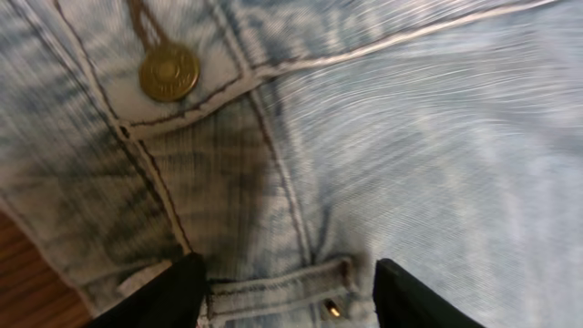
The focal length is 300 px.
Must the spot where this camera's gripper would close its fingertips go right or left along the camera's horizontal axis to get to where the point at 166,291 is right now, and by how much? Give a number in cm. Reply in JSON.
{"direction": "left", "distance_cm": 2.9}

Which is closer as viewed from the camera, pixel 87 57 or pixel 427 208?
pixel 87 57

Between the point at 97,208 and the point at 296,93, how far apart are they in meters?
0.075

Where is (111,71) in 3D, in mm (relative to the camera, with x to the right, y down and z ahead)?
(-56, -29, 90)

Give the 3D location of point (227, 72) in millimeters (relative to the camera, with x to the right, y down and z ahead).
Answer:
(-22, -30, 97)

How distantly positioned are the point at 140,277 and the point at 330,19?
10.9cm

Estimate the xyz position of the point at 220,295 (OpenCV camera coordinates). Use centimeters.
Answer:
(-2.7, 4.9, 11.0)

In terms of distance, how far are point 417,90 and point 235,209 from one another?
0.082m

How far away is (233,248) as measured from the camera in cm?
10.8

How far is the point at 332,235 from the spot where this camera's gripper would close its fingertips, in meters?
0.030

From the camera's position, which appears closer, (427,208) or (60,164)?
(60,164)

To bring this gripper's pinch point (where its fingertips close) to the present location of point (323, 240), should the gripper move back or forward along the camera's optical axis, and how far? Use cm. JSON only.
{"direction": "forward", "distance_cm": 2.3}

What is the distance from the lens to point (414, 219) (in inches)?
4.95

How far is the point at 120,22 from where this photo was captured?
89 mm

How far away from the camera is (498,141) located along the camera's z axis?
124 mm

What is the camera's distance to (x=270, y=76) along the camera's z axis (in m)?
0.100

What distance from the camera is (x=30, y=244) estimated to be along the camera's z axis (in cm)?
9.2

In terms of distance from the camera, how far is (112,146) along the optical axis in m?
0.092

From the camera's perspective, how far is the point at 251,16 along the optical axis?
0.097 metres

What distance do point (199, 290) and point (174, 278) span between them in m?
0.021

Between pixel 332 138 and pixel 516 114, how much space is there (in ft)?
0.271

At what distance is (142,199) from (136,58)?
0.146ft

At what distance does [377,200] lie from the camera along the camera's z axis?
12.1 cm

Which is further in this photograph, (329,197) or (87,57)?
(329,197)

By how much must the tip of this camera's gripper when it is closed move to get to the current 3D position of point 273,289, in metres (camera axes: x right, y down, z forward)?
(-0.007, 0.015, 0.021)
